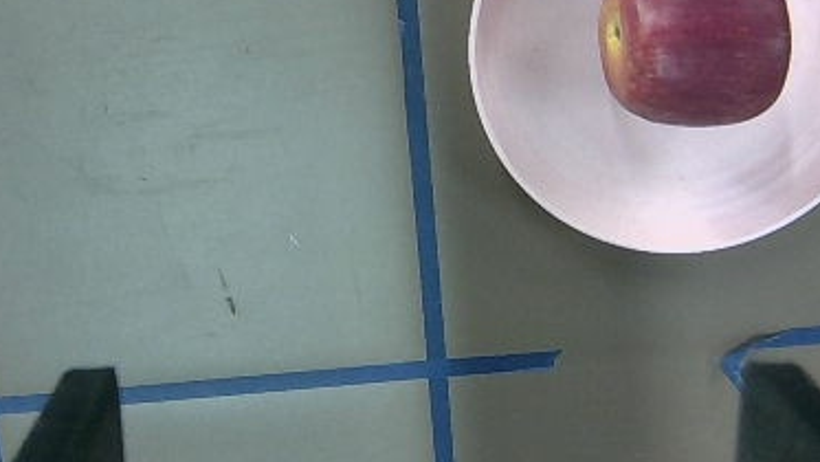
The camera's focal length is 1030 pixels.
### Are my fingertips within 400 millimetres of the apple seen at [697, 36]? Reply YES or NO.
YES

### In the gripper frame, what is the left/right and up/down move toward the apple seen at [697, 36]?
right by 119 millimetres / up by 28 millimetres

